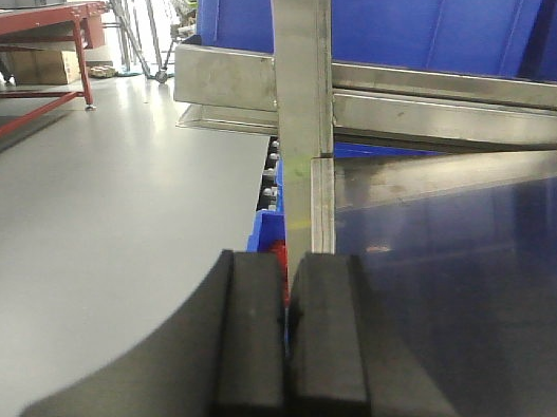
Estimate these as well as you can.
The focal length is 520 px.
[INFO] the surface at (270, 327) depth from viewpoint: 93 mm
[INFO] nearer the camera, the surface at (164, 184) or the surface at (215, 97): the surface at (215, 97)
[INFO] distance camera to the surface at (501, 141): 615 mm
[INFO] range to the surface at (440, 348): 325 mm
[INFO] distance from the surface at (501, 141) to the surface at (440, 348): 371 mm
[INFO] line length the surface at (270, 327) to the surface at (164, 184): 2303 mm
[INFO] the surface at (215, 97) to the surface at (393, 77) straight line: 215 mm
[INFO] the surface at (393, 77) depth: 614 mm
